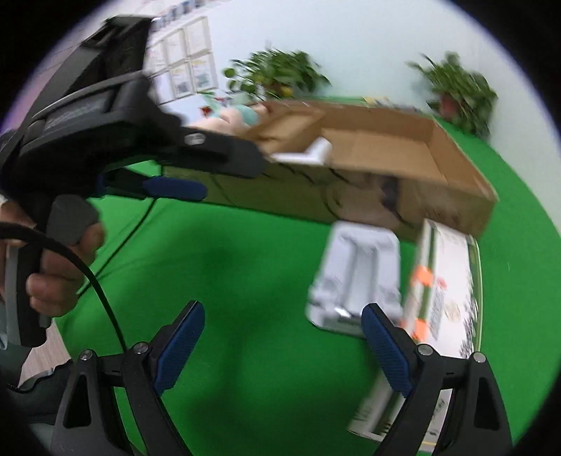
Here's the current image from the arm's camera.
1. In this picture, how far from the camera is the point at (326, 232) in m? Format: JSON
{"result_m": 0.201}
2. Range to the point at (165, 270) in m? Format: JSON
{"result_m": 0.187}
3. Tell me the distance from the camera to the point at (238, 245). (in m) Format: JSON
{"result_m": 0.201}
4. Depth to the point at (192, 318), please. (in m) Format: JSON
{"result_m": 0.090}
